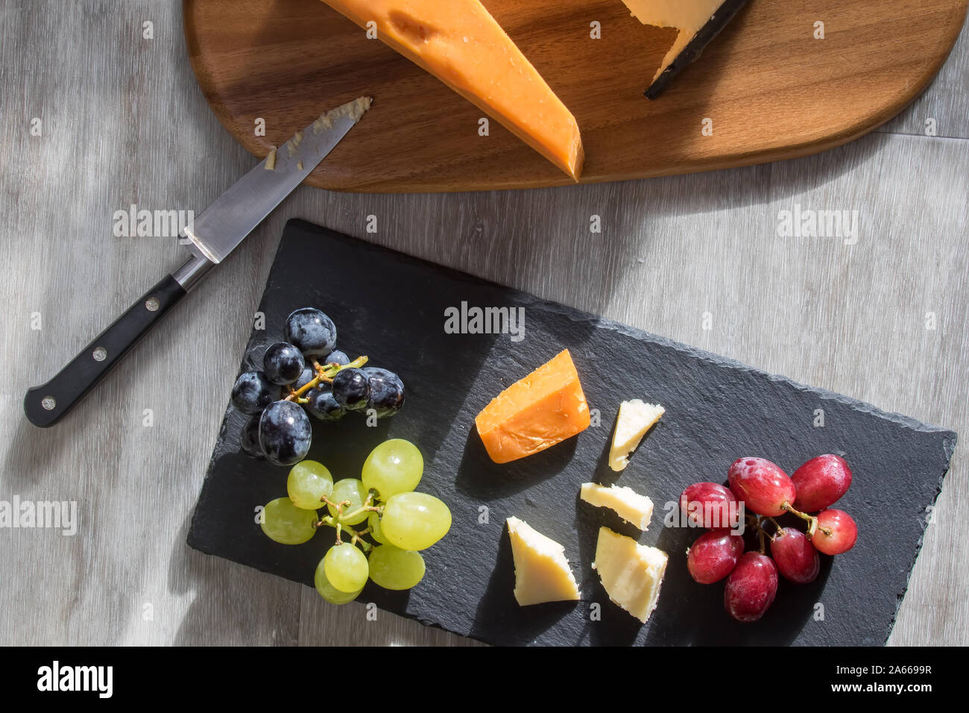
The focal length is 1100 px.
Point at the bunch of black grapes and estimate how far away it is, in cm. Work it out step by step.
Position in the image: (308, 389)
Endpoints: (242, 428), (364, 360)
Apparent size = √((364 - 242)² + (428 - 360)²) = 140 px
True size ≈ 5.9 cm
Depth = focal length · true size / apparent size = 1100 · 5.9 / 140 = 46.4 cm
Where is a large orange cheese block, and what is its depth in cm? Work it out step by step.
Position in the image: (535, 412)
Endpoints: (485, 448), (578, 380)
Apparent size = √((578 - 485)² + (448 - 380)²) = 115 px
True size ≈ 5.0 cm
Depth = focal length · true size / apparent size = 1100 · 5.0 / 115 = 47.8 cm
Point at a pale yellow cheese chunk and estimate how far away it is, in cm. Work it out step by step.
Position in the image: (630, 573)
Endpoints: (604, 528), (652, 611)
Apparent size = √((652 - 604)² + (611 - 528)²) = 96 px
True size ≈ 4.3 cm
Depth = focal length · true size / apparent size = 1100 · 4.3 / 96 = 49.3 cm
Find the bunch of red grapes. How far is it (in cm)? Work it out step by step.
Position in the image: (784, 539)
Endpoints: (693, 576), (850, 473)
Apparent size = √((850 - 693)² + (576 - 473)²) = 188 px
True size ≈ 8.1 cm
Depth = focal length · true size / apparent size = 1100 · 8.1 / 188 = 47.4 cm
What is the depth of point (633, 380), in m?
0.50
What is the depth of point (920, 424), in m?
0.51
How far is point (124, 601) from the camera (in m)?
0.51
